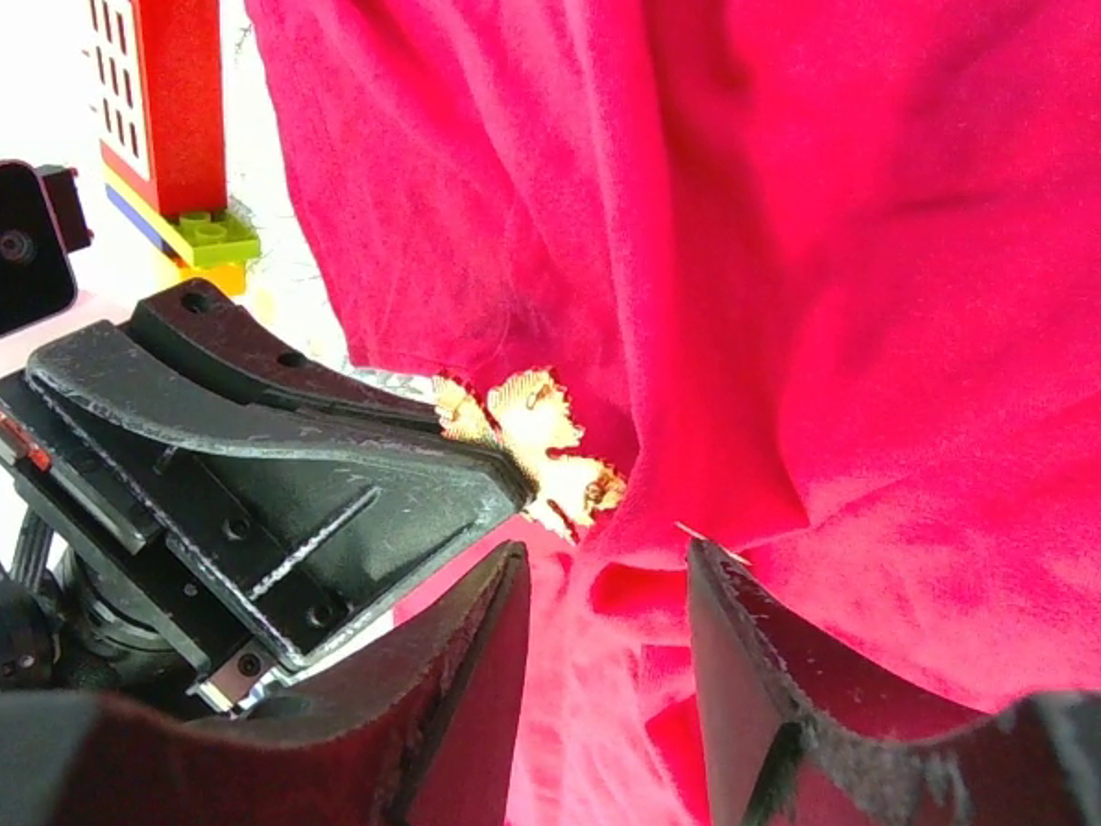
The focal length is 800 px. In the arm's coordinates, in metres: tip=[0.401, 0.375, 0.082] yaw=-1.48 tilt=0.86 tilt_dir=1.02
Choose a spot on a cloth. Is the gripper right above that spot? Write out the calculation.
Cloth: at (933, 268)
Going straight down, the gripper lands at: (797, 446)
Error right in the picture ≈ 0.025 m
Error up in the picture ≈ 0.045 m
Picture right, in the arm's axes = (cos(yaw), sin(yaw)) = (cos(-1.48), sin(-1.48)) = (0.091, -0.996)
Picture up, in the arm's axes = (-sin(yaw), cos(yaw)) = (0.996, 0.091)
Move = error right × picture right + error up × picture up = 0.025 × (0.091, -0.996) + 0.045 × (0.996, 0.091) = (0.047, -0.021) m
Goal = tip + move = (0.401, 0.375) + (0.047, -0.021) = (0.448, 0.354) m
Distance to move = √(0.047² + (-0.021)²) = 0.051 m
Lined up (within 0.02 m)? 0.051 ≥ 0.02, so no
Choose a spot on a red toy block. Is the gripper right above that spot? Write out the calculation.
Red toy block: at (145, 41)
Going straight down, the gripper lands at: (797, 446)
Error right in the picture ≈ -0.291 m
Error up in the picture ≈ 0.103 m
Picture right, in the arm's axes = (cos(yaw), sin(yaw)) = (cos(-1.48), sin(-1.48)) = (0.091, -0.996)
Picture up, in the arm's axes = (-sin(yaw), cos(yaw)) = (0.996, 0.091)
Move = error right × picture right + error up × picture up = -0.291 × (0.091, -0.996) + 0.103 × (0.996, 0.091) = (0.076, 0.299) m
Goal = tip + move = (0.401, 0.375) + (0.076, 0.299) = (0.477, 0.674) m
Distance to move = √(0.076² + 0.299²) = 0.309 m
Lined up (within 0.02 m)? 0.309 ≥ 0.02, so no
